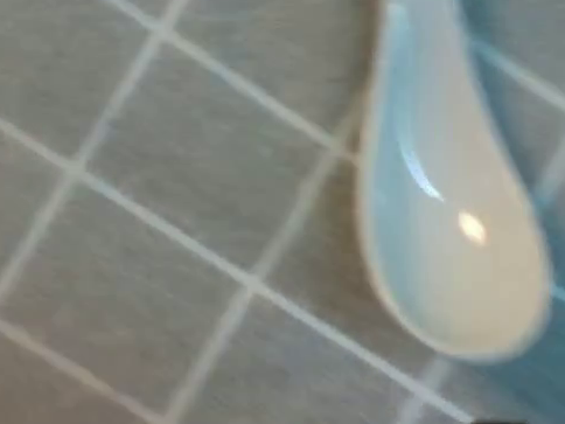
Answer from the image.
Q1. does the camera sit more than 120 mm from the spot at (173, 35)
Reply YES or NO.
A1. YES

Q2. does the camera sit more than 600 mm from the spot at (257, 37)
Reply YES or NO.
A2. NO

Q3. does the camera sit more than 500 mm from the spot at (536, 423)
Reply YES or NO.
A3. NO

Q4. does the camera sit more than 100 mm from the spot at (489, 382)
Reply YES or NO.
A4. YES

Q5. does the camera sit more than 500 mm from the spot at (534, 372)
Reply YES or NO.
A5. NO

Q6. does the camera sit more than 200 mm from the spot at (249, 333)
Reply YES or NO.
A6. YES

